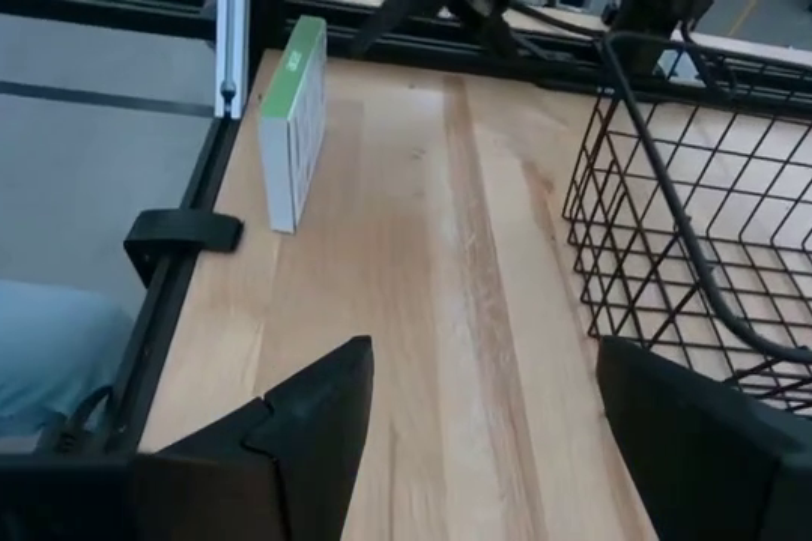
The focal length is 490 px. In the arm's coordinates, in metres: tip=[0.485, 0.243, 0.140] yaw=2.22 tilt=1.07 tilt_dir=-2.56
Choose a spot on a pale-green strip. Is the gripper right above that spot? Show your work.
Pale-green strip: at (310, 27)
Going straight down, the gripper lands at: (417, 520)
Gap right in the image ≈ -0.085 m
Gap up in the image ≈ 0.258 m
Image right, in the arm's axes = (cos(yaw), sin(yaw)) = (cos(2.22), sin(2.22)) = (-0.605, 0.797)
Image up, in the arm's axes = (-sin(yaw), cos(yaw)) = (-0.797, -0.605)
Move = gap right * image right + gap up * image up = -0.085 * (-0.605, 0.797) + 0.258 * (-0.797, -0.605) = (-0.154, -0.224) m
Goal = tip + move = (0.485, 0.243) + (-0.154, -0.224) = (0.331, 0.019) m
Distance to move = sqrt((-0.154)^2 + (-0.224)^2) = 0.272 m
Lined up (within 0.02 m)? 0.272 >= 0.02, so no
